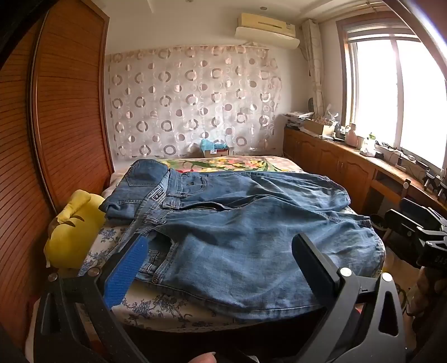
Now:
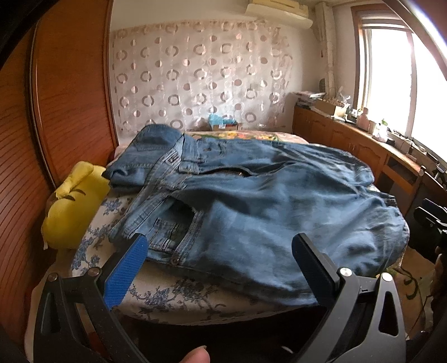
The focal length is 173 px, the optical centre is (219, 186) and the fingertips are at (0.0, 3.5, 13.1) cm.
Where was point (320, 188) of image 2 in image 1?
[287, 218]
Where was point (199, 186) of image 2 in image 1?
[176, 222]
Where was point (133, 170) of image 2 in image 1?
[125, 205]
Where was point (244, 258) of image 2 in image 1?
[206, 280]
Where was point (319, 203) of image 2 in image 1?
[283, 233]
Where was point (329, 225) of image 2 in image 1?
[288, 253]
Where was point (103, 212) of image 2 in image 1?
[100, 239]
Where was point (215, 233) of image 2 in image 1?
[185, 261]
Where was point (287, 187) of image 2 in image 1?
[252, 221]
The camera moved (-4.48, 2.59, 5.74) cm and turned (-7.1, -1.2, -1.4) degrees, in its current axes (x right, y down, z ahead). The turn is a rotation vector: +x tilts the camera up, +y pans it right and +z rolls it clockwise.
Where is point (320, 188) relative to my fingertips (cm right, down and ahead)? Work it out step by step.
Match in image 1: (287, 218)
Lens distortion: too large to triangulate
Estimated depth ≈ 29.6 cm
Right of the camera ≈ 19.7 cm
Down from the camera ≈ 0.3 cm
From the fingertips = (right, down, depth) - fingertips = (19.7, 0.3, 29.6) - (0.0, 3.5, 13.1) = (19.7, -3.2, 16.5) cm
Between the fingers? no
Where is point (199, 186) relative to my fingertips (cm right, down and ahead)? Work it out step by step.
Match in image 1: (176, 222)
Lens distortion: too large to triangulate
Estimated depth ≈ 26.3 cm
Right of the camera = (x - centre x) · depth / focal length = (199 - 219) · 26.3 / 173 = -3.0 cm
Down from the camera = (y - centre y) · depth / focal length = (186 - 186) · 26.3 / 173 = 0.0 cm
From the fingertips = (right, down, depth) - fingertips = (-3.0, 0.0, 26.3) - (0.0, 3.5, 13.1) = (-3.0, -3.5, 13.2) cm
Between the fingers? no
